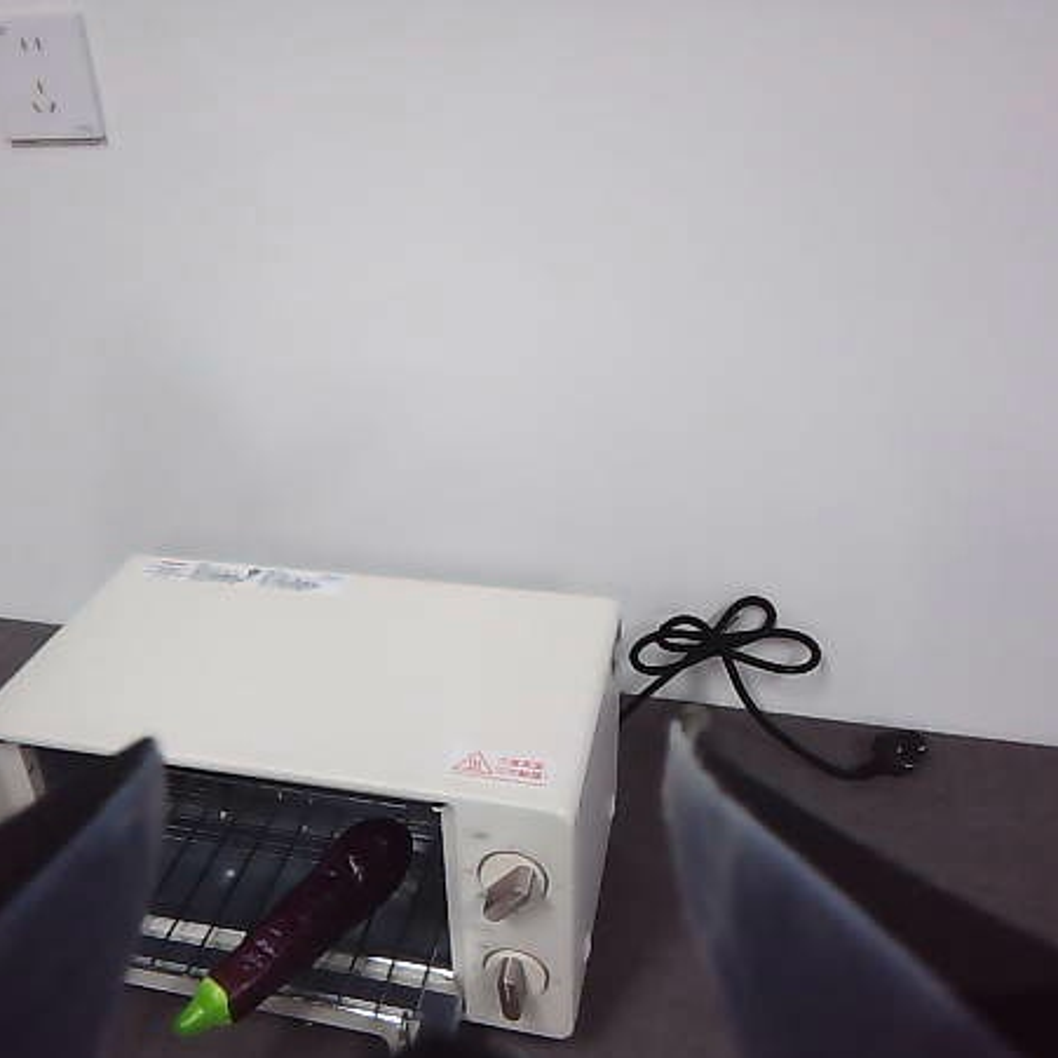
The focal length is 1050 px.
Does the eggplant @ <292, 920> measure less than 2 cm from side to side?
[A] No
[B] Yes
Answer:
A
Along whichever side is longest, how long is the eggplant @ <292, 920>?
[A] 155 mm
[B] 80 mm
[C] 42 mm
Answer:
A
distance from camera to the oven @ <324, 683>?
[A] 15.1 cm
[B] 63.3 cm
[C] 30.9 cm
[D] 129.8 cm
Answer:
B
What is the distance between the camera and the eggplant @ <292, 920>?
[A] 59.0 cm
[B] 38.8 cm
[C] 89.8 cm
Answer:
A
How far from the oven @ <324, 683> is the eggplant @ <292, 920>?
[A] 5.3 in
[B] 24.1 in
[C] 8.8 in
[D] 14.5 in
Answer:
A
